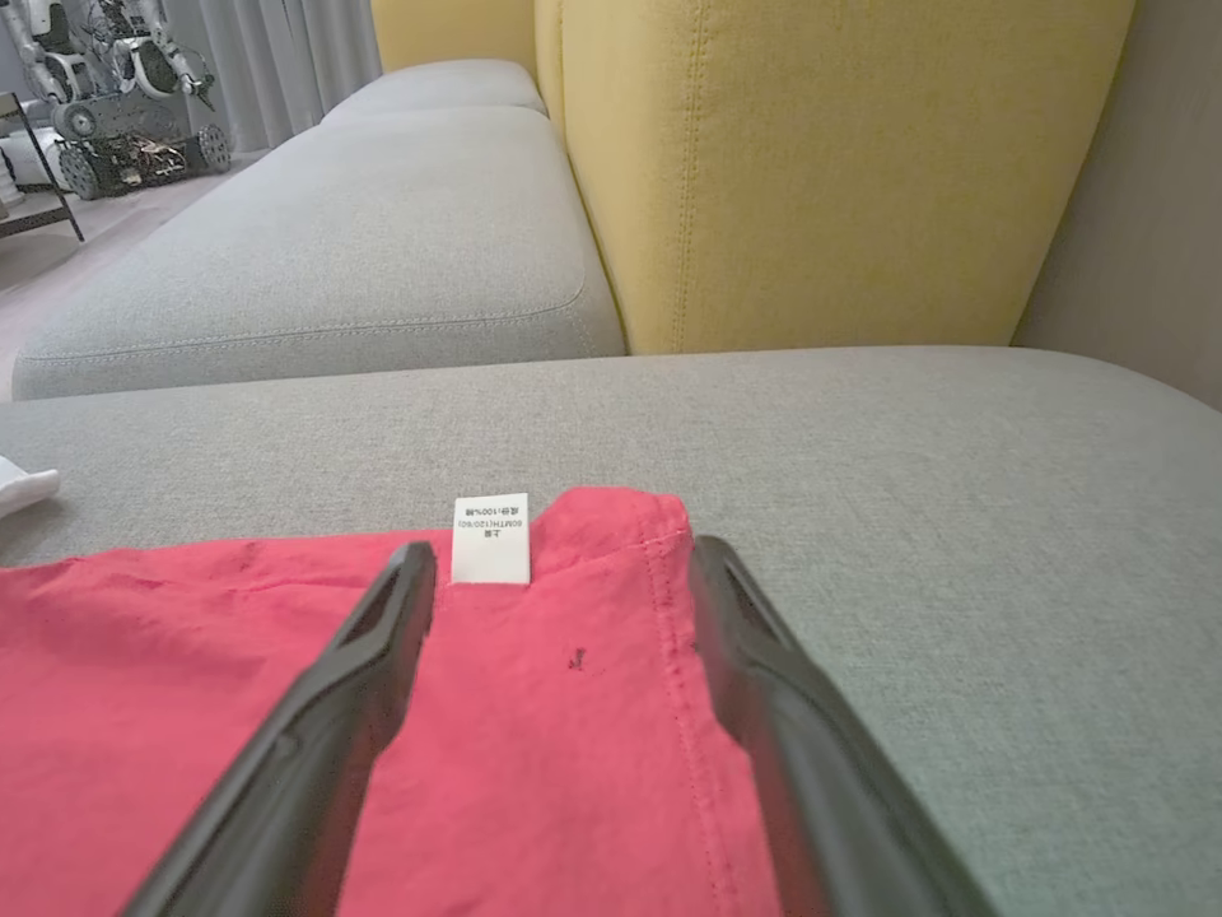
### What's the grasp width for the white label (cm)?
2.6

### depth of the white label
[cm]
21.3

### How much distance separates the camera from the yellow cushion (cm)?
40.7

